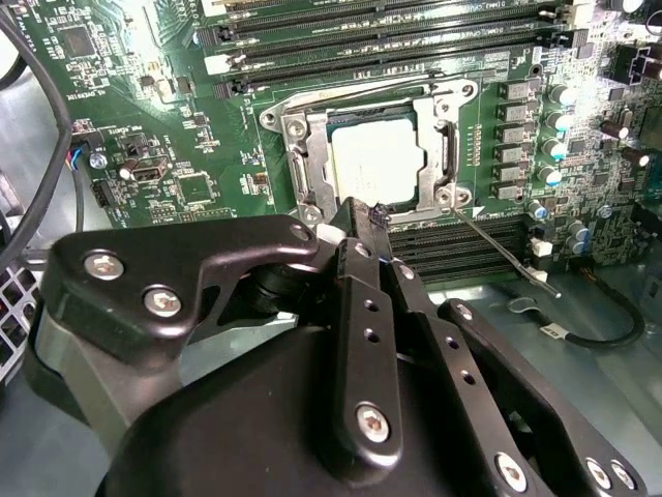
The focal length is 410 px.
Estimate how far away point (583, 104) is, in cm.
19.8
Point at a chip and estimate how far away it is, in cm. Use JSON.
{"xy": [79, 46], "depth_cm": 17.4}
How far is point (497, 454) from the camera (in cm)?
6.8
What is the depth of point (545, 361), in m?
0.207
